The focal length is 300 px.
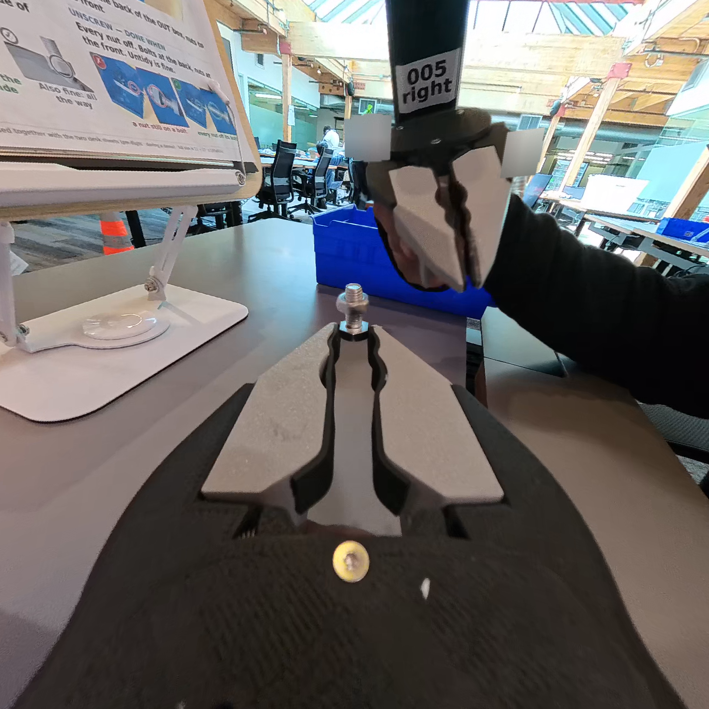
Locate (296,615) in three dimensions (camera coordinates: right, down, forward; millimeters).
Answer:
(-9, 38, 44)

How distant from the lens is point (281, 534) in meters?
0.06

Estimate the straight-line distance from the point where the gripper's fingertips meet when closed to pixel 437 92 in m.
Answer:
0.18

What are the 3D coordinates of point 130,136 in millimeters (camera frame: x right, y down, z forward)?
(-161, -157, 214)

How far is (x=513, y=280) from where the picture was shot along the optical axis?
0.923 feet

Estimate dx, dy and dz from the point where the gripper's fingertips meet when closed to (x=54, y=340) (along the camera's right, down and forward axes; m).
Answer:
(-0.276, 0.002, 0.121)

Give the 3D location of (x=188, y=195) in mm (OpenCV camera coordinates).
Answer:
(-139, -132, 249)

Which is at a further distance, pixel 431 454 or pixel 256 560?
pixel 431 454

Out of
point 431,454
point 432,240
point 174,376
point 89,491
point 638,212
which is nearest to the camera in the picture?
point 431,454

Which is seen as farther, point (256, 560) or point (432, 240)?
point (432, 240)

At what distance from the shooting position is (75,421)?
21.3 cm

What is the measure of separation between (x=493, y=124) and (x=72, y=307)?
1.429 ft

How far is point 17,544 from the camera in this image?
0.489ft

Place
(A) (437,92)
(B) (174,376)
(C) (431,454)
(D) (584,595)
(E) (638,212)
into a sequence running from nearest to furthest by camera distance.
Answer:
1. (D) (584,595)
2. (C) (431,454)
3. (A) (437,92)
4. (B) (174,376)
5. (E) (638,212)

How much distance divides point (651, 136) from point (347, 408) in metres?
7.65

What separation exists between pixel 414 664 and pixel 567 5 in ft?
25.48

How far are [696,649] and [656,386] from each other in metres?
0.23

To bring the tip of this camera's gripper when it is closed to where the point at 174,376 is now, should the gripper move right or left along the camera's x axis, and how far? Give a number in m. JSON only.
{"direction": "left", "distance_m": 0.160}

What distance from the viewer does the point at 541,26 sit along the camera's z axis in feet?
15.61

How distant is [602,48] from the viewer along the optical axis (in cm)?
452.9

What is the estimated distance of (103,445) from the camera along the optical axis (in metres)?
0.20

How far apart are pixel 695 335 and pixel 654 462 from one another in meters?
0.12

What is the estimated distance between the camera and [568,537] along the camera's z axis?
0.186 feet

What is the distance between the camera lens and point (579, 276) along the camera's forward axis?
0.897ft

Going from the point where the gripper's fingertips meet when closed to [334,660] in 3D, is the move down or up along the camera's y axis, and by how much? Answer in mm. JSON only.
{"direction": "down", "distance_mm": 56}

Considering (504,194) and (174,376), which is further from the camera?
(174,376)

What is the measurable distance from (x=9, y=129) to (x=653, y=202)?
5961 millimetres
